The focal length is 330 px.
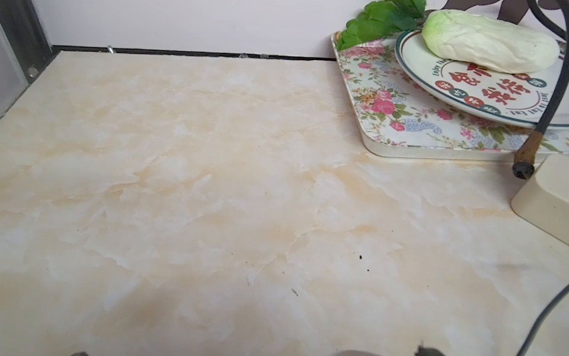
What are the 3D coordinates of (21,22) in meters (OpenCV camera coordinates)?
(-0.311, -0.172, 0.363)

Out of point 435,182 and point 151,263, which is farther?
point 435,182

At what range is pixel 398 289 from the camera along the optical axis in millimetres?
211

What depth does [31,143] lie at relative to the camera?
0.858 ft

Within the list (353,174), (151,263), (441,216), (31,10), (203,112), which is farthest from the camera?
(31,10)

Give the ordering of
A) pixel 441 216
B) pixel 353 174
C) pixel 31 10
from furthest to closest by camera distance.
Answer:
pixel 31 10, pixel 353 174, pixel 441 216

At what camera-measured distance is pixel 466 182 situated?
285 mm

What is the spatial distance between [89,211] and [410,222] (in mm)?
230

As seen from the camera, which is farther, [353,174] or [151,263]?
[353,174]

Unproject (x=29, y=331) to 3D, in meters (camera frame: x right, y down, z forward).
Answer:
(-0.138, 0.078, 0.163)

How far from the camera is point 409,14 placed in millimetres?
401

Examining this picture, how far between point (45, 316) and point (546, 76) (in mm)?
509

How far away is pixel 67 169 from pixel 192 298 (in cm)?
15.0

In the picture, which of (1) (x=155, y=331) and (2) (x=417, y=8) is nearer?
(1) (x=155, y=331)

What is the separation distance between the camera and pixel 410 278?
0.713 ft

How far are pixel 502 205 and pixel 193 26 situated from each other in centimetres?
36.9

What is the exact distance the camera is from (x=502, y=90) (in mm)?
378

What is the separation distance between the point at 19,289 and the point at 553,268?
335 mm

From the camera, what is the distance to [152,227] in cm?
21.9

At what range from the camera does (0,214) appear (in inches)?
8.28

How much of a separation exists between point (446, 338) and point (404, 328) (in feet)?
0.074

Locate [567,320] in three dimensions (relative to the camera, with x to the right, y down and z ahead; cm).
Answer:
(16.3, 7.9, 21.1)

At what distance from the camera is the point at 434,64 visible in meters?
0.398
